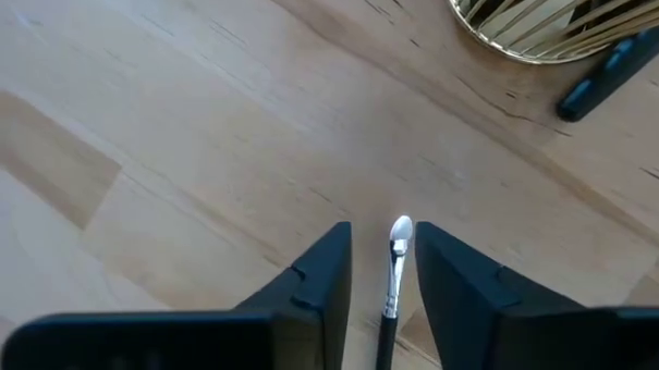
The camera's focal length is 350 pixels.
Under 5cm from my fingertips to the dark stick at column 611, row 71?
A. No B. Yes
A.
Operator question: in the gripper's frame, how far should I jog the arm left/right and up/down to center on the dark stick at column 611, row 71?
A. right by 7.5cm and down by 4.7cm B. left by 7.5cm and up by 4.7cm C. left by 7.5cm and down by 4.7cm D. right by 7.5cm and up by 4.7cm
D.
